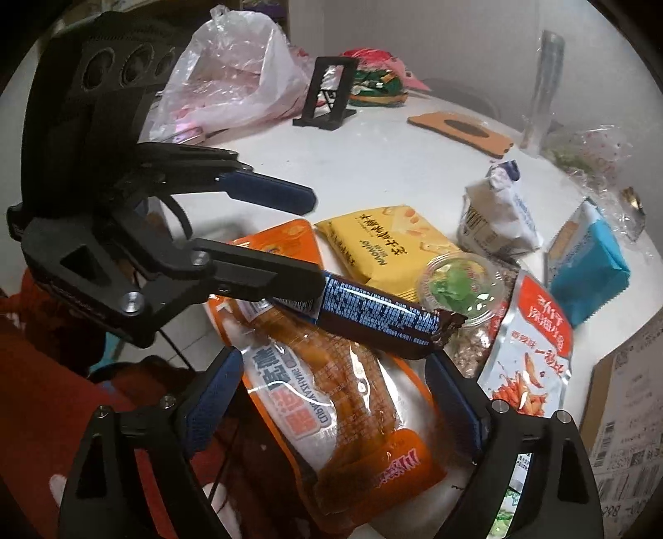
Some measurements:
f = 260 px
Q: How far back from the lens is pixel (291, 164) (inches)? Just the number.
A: 11
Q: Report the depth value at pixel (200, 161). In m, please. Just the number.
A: 0.12
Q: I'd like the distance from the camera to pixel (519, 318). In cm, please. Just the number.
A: 12
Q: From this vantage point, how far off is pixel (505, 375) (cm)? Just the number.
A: 10
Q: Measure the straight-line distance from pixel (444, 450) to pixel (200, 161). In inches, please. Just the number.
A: 8
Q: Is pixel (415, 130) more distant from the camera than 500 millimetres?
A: no
